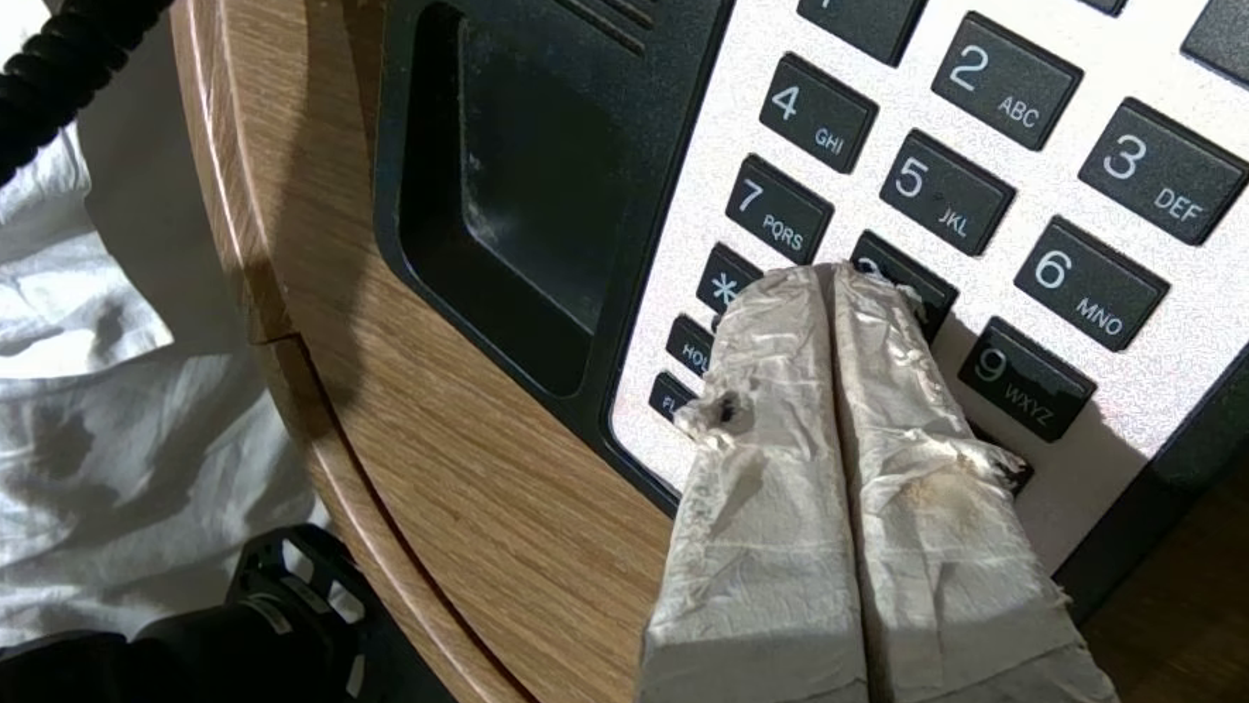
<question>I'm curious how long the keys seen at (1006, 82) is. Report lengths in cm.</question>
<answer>About 1.4 centimeters.</answer>
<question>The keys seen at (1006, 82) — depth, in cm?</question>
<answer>10.0 centimeters.</answer>
